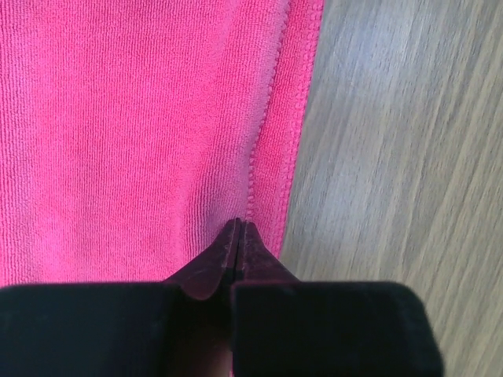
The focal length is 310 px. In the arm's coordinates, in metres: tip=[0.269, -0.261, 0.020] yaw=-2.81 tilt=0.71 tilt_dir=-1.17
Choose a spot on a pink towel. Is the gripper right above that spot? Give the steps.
Pink towel: at (152, 113)
Spot straight below the gripper: (242, 224)
Error right in the picture ≈ -0.040 m
Error up in the picture ≈ 0.054 m
Picture right, in the arm's axes = (cos(yaw), sin(yaw)) = (cos(-2.81), sin(-2.81)) = (-0.946, -0.326)
Picture up, in the arm's axes = (-sin(yaw), cos(yaw)) = (0.326, -0.946)
Move = error right · picture right + error up · picture up = -0.040 · (-0.946, -0.326) + 0.054 · (0.326, -0.946) = (0.055, -0.038) m
Target = tip + move = (0.269, -0.261) + (0.055, -0.038) = (0.324, -0.299) m
Length of the move = √(0.055² + (-0.038)²) = 0.067 m
Lined up (within 0.02 m)? 0.067 ≥ 0.02, so no
